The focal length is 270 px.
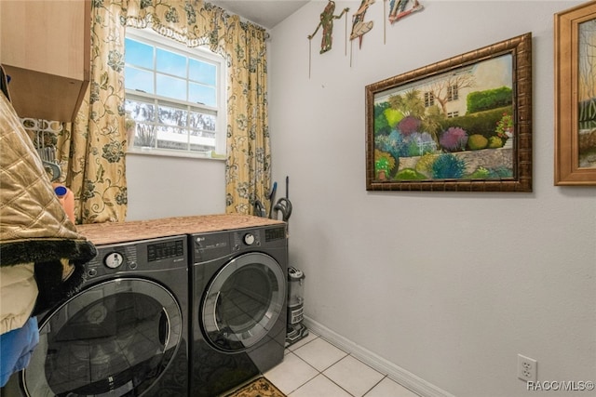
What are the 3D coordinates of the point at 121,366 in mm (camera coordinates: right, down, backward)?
(-849, 811, -1294)

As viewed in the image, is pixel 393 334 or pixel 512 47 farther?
pixel 393 334

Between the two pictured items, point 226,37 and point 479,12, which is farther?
point 226,37

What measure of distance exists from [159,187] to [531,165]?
7.64 feet

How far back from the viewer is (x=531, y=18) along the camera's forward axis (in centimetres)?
121

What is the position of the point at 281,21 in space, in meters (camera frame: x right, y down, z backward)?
(-0.16, -1.69, -2.57)

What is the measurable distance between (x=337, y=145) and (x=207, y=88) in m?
1.35

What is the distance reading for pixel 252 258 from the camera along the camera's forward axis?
1689mm

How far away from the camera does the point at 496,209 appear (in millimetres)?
1328

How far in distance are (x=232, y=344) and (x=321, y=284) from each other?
0.86 m

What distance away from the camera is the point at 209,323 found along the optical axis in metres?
1.53

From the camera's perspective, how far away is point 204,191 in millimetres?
2359

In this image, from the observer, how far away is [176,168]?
2.20m

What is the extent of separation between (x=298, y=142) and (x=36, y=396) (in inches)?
84.6

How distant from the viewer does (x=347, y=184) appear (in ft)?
6.63

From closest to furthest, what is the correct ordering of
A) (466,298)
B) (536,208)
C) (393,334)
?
1. (536,208)
2. (466,298)
3. (393,334)

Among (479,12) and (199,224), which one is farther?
(199,224)

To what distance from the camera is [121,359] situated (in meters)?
1.29

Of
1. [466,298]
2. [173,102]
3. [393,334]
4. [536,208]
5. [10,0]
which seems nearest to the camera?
[10,0]

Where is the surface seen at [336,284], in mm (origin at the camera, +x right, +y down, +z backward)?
(304, 673, -2113)

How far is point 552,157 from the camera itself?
117cm

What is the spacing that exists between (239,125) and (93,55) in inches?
43.2

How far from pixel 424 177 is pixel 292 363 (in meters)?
1.54
